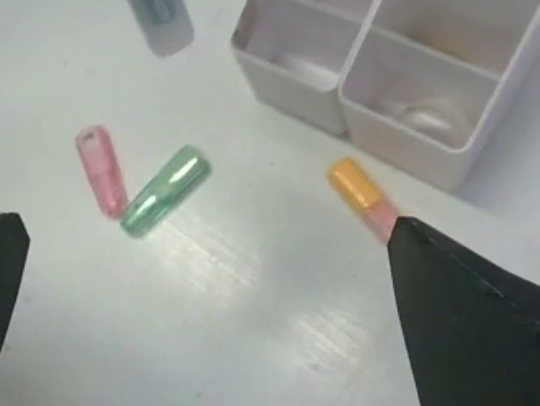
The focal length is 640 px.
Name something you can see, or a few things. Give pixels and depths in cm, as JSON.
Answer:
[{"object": "green marker", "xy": [166, 189], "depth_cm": 50.4}, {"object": "orange marker", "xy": [359, 192], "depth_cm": 46.4}, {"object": "pink marker", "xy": [99, 171], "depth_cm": 52.3}]

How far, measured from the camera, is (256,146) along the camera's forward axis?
0.51 meters

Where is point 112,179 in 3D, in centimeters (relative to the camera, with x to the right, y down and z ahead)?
(-13.0, -2.0, 52.1)

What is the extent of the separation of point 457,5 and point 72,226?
1.110 ft

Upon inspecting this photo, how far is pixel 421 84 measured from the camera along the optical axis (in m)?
0.45

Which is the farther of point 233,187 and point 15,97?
point 15,97

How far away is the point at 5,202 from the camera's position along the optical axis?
1.785 feet

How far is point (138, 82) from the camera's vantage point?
22.05 inches

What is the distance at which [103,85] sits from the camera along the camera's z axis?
56.7 centimetres

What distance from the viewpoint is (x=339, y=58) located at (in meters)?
0.49

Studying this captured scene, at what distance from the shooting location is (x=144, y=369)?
46.7 cm

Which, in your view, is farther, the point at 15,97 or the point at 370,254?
the point at 15,97

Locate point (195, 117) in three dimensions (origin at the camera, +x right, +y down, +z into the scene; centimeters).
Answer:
(-6.3, -7.3, 53.5)

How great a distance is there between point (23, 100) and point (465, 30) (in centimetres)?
39.0

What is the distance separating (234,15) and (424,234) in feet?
1.54

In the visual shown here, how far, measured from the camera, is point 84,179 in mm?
535

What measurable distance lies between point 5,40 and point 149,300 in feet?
1.05

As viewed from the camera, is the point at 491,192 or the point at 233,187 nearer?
the point at 491,192
